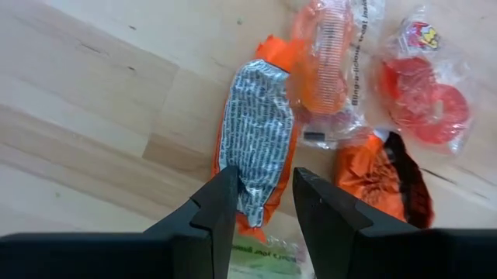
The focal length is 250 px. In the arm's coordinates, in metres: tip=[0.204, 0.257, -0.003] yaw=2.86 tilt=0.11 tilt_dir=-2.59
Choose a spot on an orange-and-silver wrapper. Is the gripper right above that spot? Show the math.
Orange-and-silver wrapper: at (255, 143)
Where the gripper would land: (271, 180)
Offset right in the picture ~ -0.008 m
Offset up in the picture ~ 0.021 m
Picture right, in the arm's axes = (cos(yaw), sin(yaw)) = (cos(2.86), sin(2.86)) = (-0.961, 0.278)
Picture up, in the arm's axes = (-sin(yaw), cos(yaw)) = (-0.278, -0.961)
Move = offset right * picture right + offset up * picture up = -0.008 * (-0.961, 0.278) + 0.021 * (-0.278, -0.961) = (0.002, -0.022) m
Target = tip + move = (0.204, 0.257) + (0.002, -0.022) = (0.206, 0.235) m
Length of the move = sqrt(0.002**2 + (-0.022)**2) = 0.022 m
Lined up (within 0.02 m)? 0.022 >= 0.02, so no
